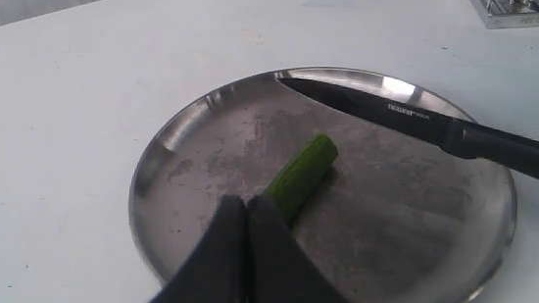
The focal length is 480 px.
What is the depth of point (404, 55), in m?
0.47
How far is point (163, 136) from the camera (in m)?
0.38
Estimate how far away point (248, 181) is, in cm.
34.7
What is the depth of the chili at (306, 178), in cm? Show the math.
Real span ~ 2.6 cm
Opposite edges: (287, 164), (317, 187)
Apparent span = sqrt((317 - 287)**2 + (187 - 164)**2) = 38 px
Depth = focal length * real span / apparent span = 480 * 2.6 / 38 = 32.8 cm
